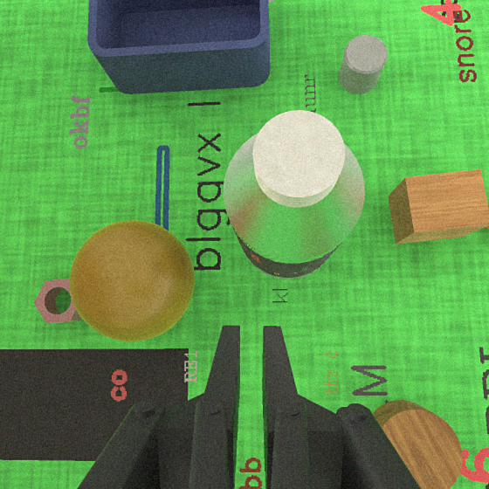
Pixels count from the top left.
The camera sees the point at column 224, row 286 at a depth of 10.8 inches.
Reaching the tray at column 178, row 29 means the fingers travel 2.0 inches to the left, 5.5 inches up and 7.7 inches forward.
Measured against the claw, the cylinder at column 362, row 64 lies right.
Along the tool axis, the block sits beyond the tool tip by 4.0 inches.
